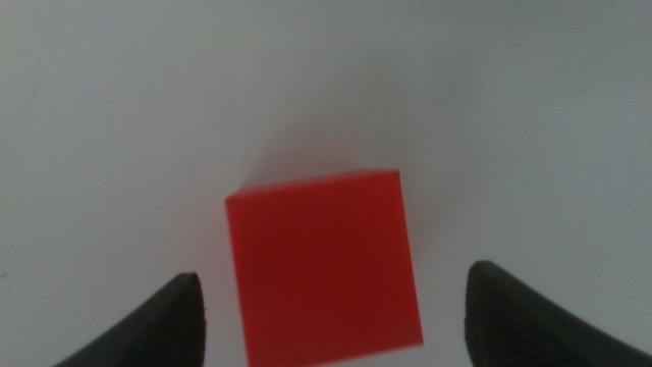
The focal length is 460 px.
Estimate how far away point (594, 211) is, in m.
0.193
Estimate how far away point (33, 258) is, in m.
0.170
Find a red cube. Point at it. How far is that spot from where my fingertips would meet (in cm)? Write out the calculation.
Where the fingertips would meet: pixel (345, 296), depth ~ 11.9 cm
Red cube: pixel (325, 266), depth ~ 14.0 cm
Ahead = object depth - fingertip depth = 14.0 - 11.9 = 2.1 cm
Right of the fingertips ~ -0.5 cm
Down from the fingertips ~ -0.4 cm
Distance = sqrt(ahead**2 + right**2 + down**2) = sqrt(2.1**2 + (-0.5)**2 + (-0.4)**2) = 2.2 cm
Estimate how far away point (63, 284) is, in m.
0.171
